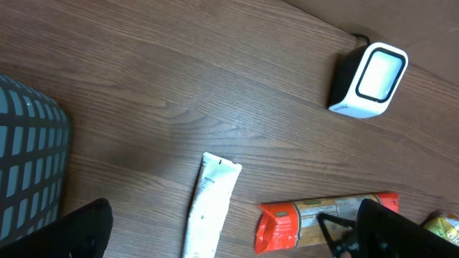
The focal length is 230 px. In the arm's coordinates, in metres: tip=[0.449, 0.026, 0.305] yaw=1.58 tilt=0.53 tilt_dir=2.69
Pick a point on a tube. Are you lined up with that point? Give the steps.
Tube: at (219, 173)
Going straight down, the gripper lands at: (184, 152)
Error right in the image ≈ 0.056 m
Error up in the image ≈ -0.034 m
Image right, in the arm's axes = (cos(yaw), sin(yaw)) = (cos(1.58), sin(1.58)) = (-0.009, 1.000)
Image up, in the arm's axes = (-sin(yaw), cos(yaw)) = (-1.000, -0.009)
Move = error right × image right + error up × image up = 0.056 × (-0.009, 1.000) + (-0.034) × (-1.000, -0.009) = (0.033, 0.056) m
Goal = tip + move = (0.449, 0.026) + (0.033, 0.056) = (0.482, 0.082) m
Distance to move = √(0.033² + 0.056²) = 0.065 m
Lined up (within 0.02 m)? 0.065 ≥ 0.02, so no
